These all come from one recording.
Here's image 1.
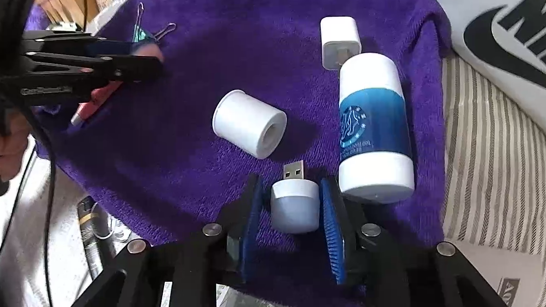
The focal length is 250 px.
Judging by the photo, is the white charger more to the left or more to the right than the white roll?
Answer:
right
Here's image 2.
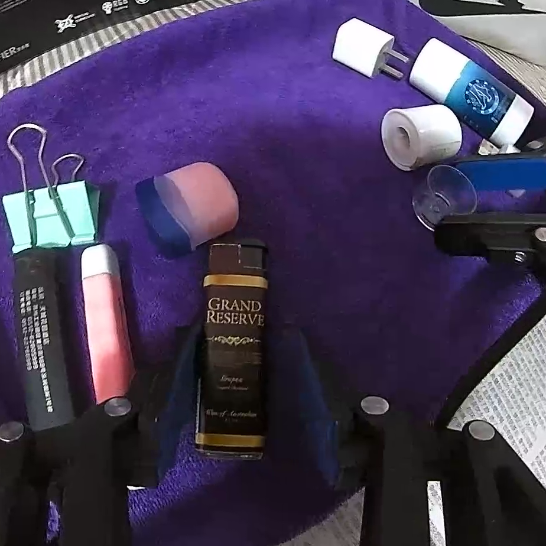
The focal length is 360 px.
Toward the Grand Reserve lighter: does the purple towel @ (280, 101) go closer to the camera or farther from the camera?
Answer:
closer
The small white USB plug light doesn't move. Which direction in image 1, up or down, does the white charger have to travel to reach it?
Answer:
down
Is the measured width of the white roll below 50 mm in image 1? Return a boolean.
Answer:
True
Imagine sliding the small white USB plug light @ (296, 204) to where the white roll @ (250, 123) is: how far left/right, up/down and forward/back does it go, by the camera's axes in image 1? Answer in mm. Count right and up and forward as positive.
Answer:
[-23, 35, 18]
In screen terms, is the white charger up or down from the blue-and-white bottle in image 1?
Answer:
up
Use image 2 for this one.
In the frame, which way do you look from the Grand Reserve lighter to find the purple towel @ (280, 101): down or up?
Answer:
up
